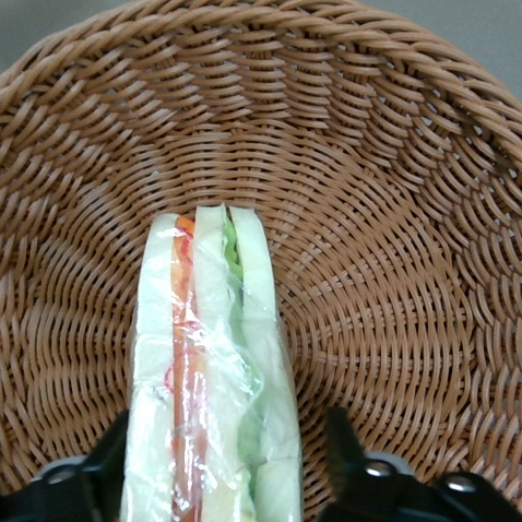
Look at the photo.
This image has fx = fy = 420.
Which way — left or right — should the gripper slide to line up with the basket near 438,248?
Right
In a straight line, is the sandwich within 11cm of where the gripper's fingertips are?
Yep
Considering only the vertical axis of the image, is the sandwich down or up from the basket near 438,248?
Down
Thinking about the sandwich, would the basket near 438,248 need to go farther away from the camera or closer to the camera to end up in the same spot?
Closer
